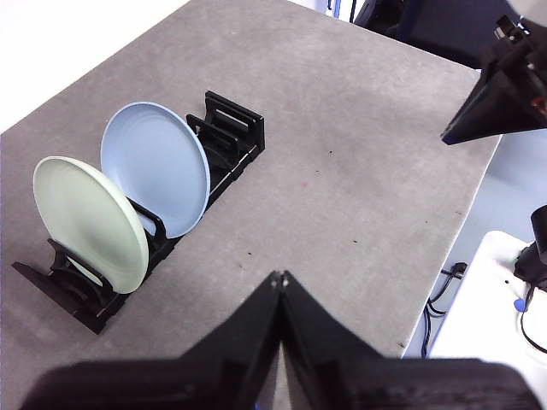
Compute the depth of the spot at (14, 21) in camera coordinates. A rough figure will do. around 26 in
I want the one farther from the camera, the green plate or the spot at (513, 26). the green plate
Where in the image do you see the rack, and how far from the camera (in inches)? (231, 137), 25 in
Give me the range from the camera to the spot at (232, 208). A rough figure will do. around 25 in
